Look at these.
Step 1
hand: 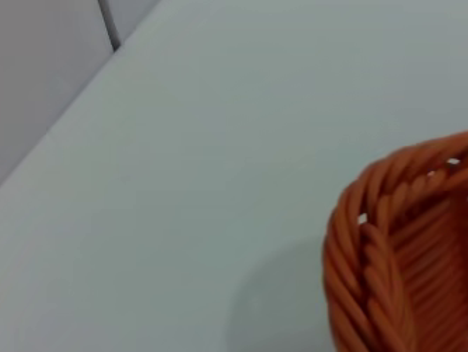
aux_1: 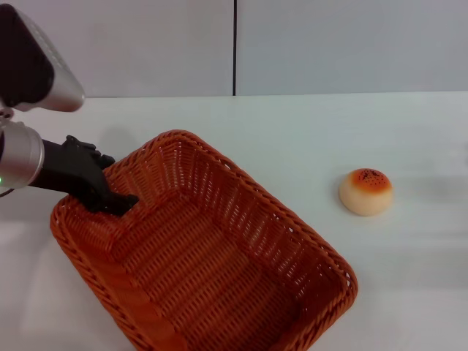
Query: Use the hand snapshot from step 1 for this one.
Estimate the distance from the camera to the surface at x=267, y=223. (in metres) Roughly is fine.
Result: 0.37 m
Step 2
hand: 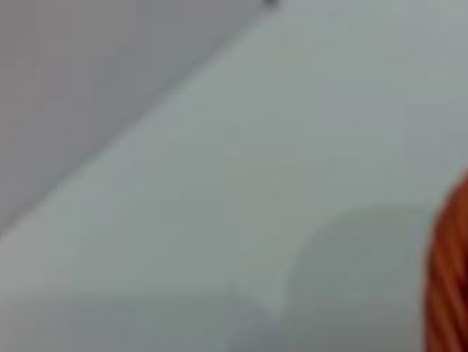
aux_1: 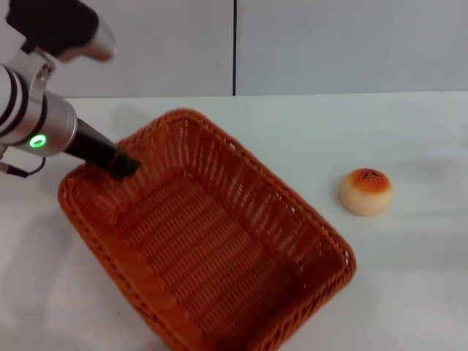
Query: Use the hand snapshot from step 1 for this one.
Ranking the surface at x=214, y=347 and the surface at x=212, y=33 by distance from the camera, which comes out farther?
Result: The surface at x=212, y=33
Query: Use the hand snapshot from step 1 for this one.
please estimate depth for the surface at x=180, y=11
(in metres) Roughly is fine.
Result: 0.45 m
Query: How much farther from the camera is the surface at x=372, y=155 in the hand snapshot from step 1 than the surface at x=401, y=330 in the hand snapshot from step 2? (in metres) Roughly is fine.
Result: 0.06 m
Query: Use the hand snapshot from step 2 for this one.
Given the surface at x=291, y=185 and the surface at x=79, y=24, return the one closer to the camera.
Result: The surface at x=79, y=24
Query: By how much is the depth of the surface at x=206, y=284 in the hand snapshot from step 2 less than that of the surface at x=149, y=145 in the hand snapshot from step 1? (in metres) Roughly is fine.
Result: 0.06 m
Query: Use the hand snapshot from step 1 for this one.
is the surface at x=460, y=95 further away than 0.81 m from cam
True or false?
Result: False
